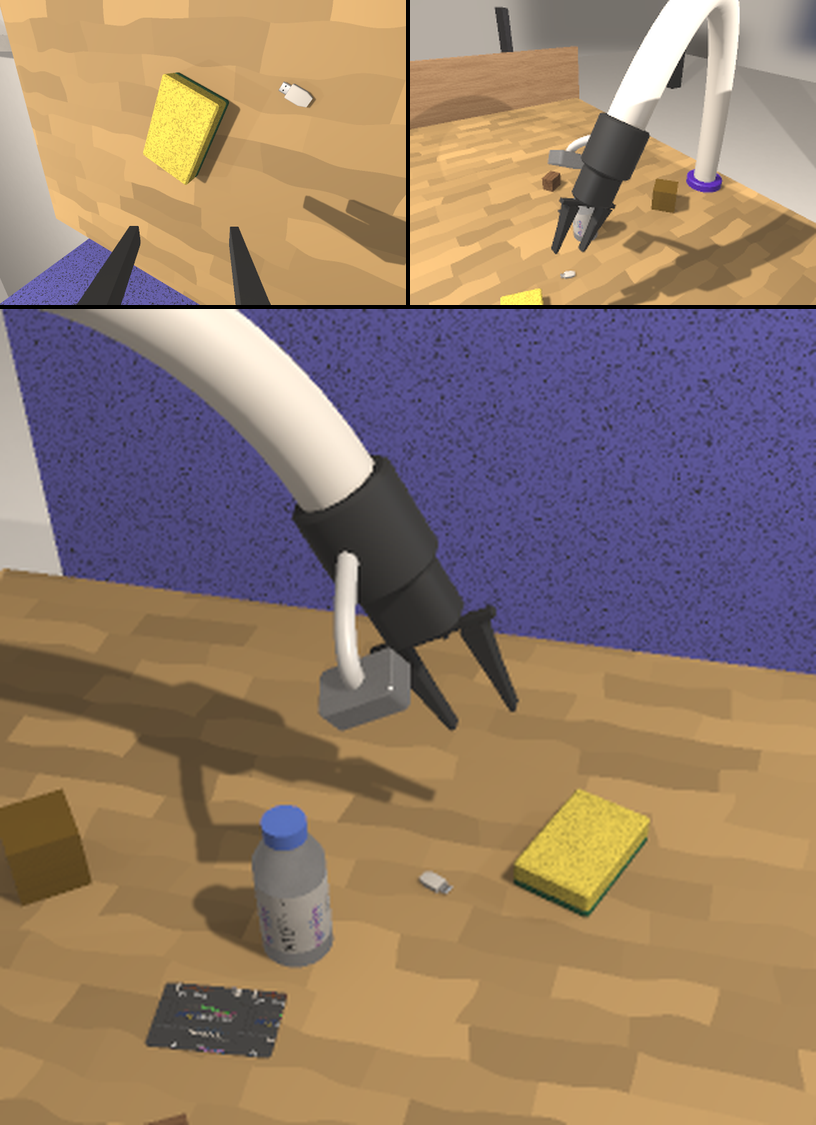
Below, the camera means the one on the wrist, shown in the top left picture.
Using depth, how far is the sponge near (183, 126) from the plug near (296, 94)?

around 10.0 cm

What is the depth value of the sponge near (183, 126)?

around 21.7 cm

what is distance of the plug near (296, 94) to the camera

around 17.7 cm

